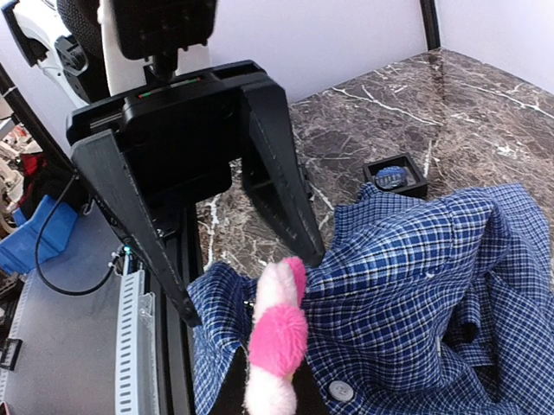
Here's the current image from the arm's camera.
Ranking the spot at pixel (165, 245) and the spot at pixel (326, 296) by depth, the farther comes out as the spot at pixel (165, 245).
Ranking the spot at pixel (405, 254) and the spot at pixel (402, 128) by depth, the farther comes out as the spot at pixel (402, 128).
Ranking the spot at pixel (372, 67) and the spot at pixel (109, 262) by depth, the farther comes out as the spot at pixel (372, 67).
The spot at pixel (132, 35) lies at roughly 8.3 cm from the camera.
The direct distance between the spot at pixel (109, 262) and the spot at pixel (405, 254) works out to 49.2 cm.
